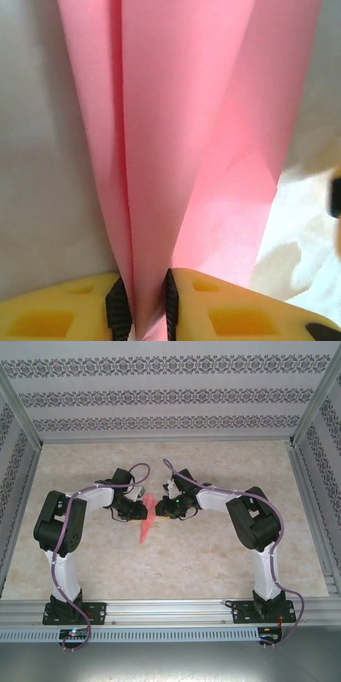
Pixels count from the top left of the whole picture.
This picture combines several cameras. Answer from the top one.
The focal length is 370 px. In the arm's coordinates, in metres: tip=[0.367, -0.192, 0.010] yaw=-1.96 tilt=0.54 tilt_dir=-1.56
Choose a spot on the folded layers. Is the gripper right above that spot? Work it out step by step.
Folded layers: at (191, 91)
Where the gripper would land: (141, 284)
Gap right in the picture ≈ 0.008 m
Gap up in the picture ≈ 0.049 m
Picture right, in the arm's axes = (cos(yaw), sin(yaw)) = (cos(-1.96), sin(-1.96)) = (-0.379, -0.925)
Picture up, in the arm's axes = (-sin(yaw), cos(yaw)) = (0.925, -0.379)
Move = gap right × picture right + gap up × picture up = 0.008 × (-0.379, -0.925) + 0.049 × (0.925, -0.379) = (0.042, -0.026) m
New position = tip + move = (0.367, -0.192) + (0.042, -0.026) = (0.409, -0.218) m
Distance to move = √(0.042² + (-0.026)²) = 0.049 m
Lined up (within 0.02 m)? 0.049 ≥ 0.02, so no
